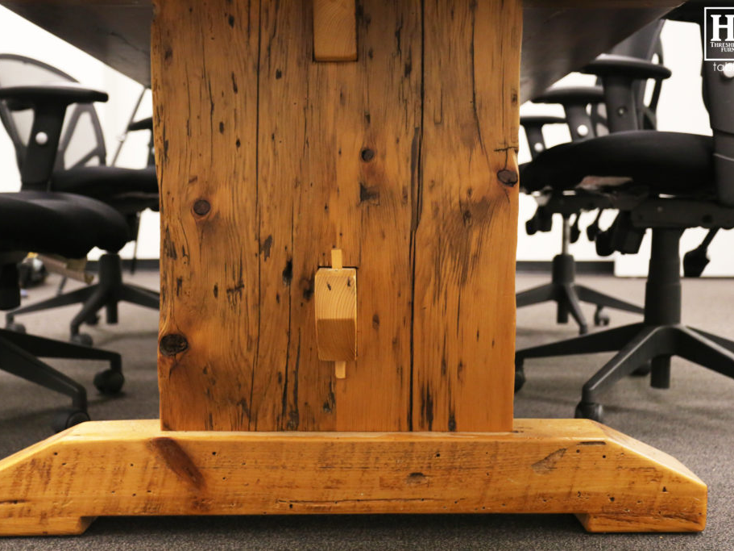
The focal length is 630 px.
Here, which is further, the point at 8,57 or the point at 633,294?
the point at 633,294

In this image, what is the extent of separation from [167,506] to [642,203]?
1.03 metres

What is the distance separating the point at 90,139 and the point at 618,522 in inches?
80.9

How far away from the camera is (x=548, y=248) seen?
178 inches

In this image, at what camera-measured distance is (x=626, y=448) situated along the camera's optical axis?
0.86m

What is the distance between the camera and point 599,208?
1.97m

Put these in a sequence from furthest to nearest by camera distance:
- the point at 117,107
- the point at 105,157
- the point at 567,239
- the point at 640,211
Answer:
1. the point at 117,107
2. the point at 567,239
3. the point at 105,157
4. the point at 640,211

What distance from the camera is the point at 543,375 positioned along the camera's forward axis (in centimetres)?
179

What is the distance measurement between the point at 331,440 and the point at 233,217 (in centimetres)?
33

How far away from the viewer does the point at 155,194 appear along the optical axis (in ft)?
6.61

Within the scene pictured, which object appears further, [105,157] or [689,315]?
[689,315]

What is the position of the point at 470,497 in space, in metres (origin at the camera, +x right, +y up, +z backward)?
(0.14, -0.30, -0.86)

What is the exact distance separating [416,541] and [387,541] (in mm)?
38

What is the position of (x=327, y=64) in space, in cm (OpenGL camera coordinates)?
(-5, 28, -85)

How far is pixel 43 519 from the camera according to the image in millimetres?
853

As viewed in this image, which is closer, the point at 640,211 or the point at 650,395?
the point at 640,211

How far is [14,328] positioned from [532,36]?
2004mm

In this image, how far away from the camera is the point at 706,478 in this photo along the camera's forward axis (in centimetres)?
106

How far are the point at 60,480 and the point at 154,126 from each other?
0.49 metres

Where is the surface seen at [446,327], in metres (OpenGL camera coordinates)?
(0.11, -0.07, -0.88)

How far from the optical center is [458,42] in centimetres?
85

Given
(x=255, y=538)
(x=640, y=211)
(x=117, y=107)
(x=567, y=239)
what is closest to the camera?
(x=255, y=538)

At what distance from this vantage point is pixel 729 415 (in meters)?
1.41
